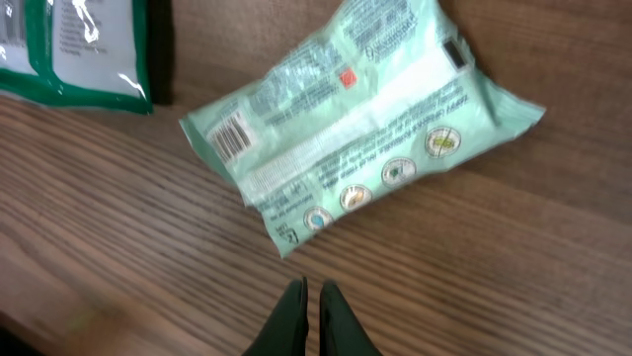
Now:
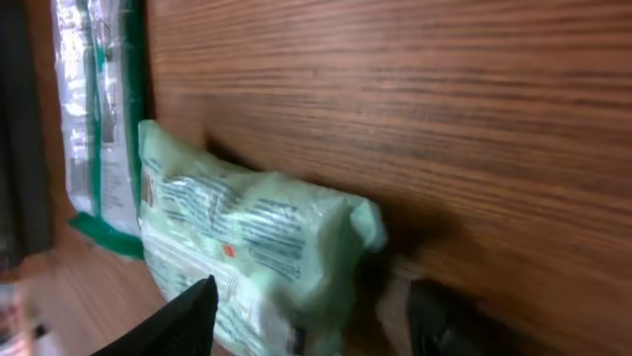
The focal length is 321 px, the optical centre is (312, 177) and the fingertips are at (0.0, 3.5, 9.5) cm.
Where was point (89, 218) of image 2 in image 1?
[18, 74]
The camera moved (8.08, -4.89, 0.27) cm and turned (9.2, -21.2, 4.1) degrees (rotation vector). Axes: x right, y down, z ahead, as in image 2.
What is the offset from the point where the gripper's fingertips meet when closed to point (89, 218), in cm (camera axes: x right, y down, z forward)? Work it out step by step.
Match in image 1: (18, 74)
Lens distortion: small
Without the rotation = (18, 74) rotated by (-9.2, 21.2, -4.1) degrees = (189, 157)
Shift in x = 189 − 89 = 100 px
Pixels from centre = 189 − 312 = -123 px
Depth = (focal length × move right − pixels from centre × move ahead) / shift = (321 × 8.08 − (-123) × 0.27) / 100 = (2593.68 − (-33.21)) / 100 = 2626.89 / 100 = 26.3 cm
Right of the camera ≈ -18.5 cm
Down from the camera ≈ 3.4 cm
From the fingertips = (right, down, depth) − fingertips = (-18.5, 3.4, 26.3) − (0.0, 3.5, 9.5) = (-18.5, -0.1, 16.8) cm
Between the fingers? no
